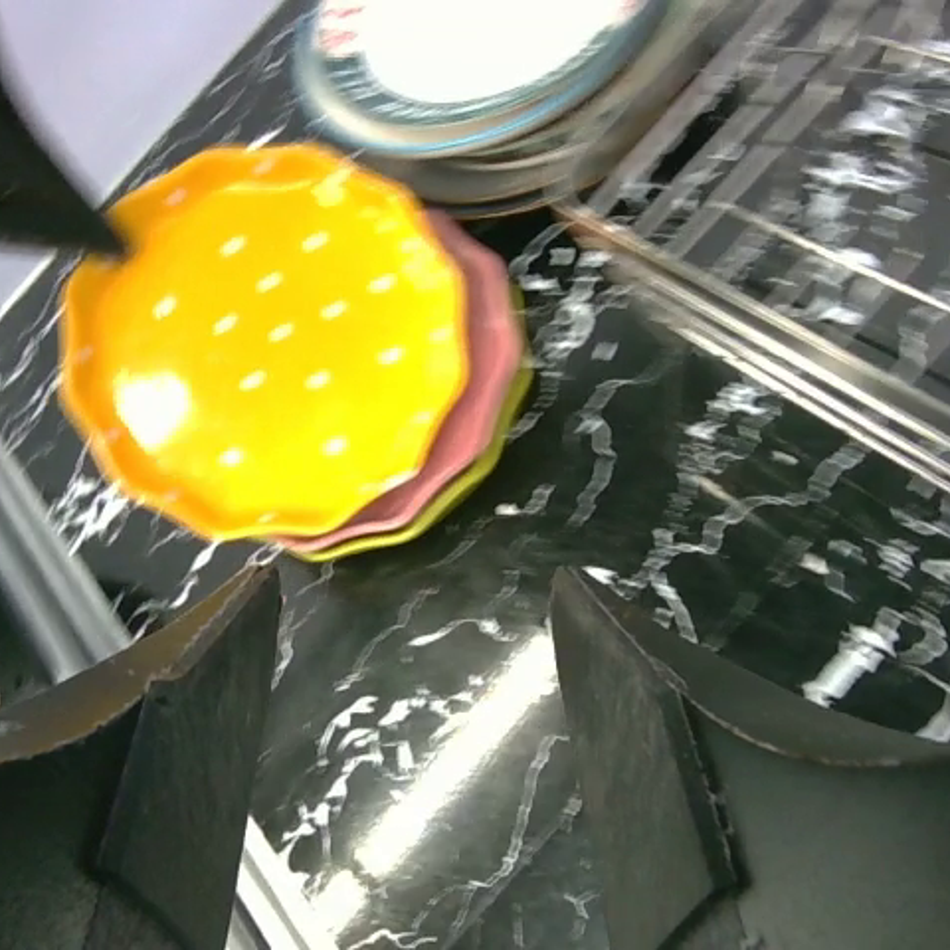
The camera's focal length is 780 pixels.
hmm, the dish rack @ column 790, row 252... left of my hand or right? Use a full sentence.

The side of the gripper that the dish rack @ column 790, row 252 is on is the right.

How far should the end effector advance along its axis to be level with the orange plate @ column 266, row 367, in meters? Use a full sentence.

Along the gripper's pointing direction, the orange plate @ column 266, row 367 lies ahead of the fingertips by 0.212 meters.

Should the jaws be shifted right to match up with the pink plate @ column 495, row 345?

Yes.

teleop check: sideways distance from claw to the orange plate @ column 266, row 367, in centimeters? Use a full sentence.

The TCP must translate sideways to align with the orange plate @ column 266, row 367, by 7.5 centimeters left.

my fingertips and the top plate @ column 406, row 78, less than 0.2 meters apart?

No.

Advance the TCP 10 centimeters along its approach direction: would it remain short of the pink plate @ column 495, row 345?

Yes.

